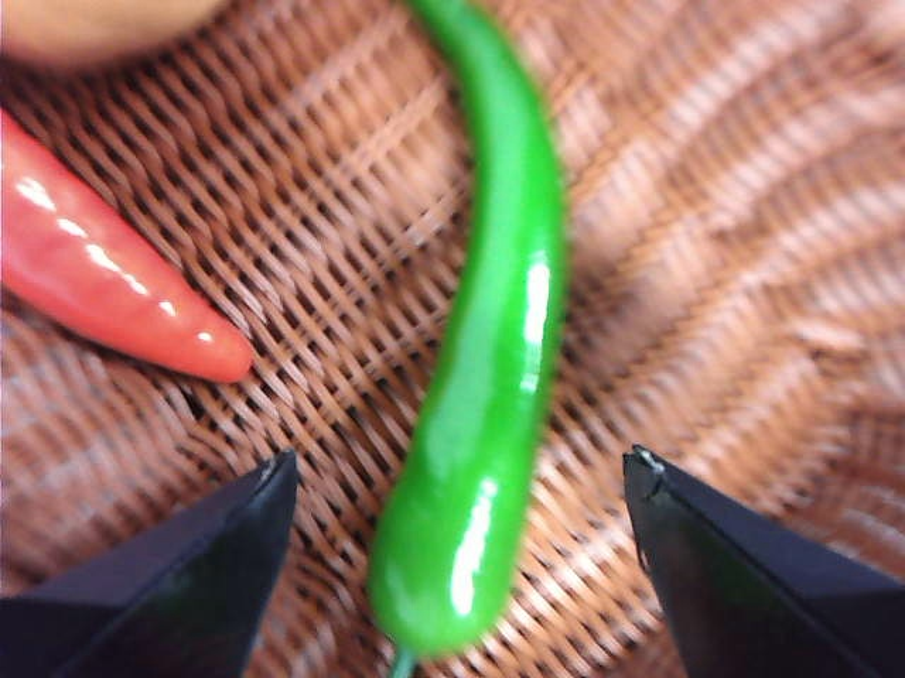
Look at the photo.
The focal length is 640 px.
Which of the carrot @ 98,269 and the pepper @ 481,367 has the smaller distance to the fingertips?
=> the pepper
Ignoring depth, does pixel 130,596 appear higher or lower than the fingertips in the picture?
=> lower
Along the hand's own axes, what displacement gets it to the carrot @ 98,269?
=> 8.2 cm to the left, 3.6 cm up, 2.7 cm forward
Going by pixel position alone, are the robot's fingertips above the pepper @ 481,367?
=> no
